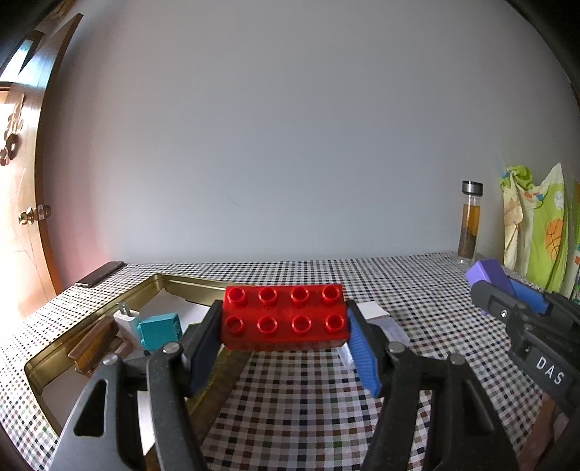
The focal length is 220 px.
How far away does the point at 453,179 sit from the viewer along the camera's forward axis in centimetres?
46.6

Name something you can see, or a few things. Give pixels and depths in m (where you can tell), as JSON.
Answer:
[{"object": "white plug", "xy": [125, 319], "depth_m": 0.195}, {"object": "teal block", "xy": [160, 332], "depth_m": 0.187}, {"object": "gold tin", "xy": [174, 281], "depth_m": 0.318}, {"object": "brown comb", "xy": [94, 344]}, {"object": "red brick", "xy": [285, 315], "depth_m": 0.101}]

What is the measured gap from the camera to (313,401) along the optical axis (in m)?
0.164

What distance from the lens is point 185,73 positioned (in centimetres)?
40.3

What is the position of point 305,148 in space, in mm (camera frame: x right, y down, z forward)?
(48, -223, 463)

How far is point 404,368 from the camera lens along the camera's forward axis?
61mm

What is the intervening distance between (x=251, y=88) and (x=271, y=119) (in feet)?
0.321

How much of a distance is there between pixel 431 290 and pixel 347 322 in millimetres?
338

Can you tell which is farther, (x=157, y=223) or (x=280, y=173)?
(x=157, y=223)

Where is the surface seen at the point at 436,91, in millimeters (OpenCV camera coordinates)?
(431, -441, 394)

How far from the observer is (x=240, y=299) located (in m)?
0.103

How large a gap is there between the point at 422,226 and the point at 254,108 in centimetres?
51.6

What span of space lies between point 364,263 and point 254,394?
0.392m

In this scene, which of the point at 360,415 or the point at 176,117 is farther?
the point at 176,117

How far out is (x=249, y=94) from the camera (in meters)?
0.427

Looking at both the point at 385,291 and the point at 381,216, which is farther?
the point at 381,216

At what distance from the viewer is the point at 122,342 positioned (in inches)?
7.77

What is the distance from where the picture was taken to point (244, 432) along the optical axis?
0.435 ft
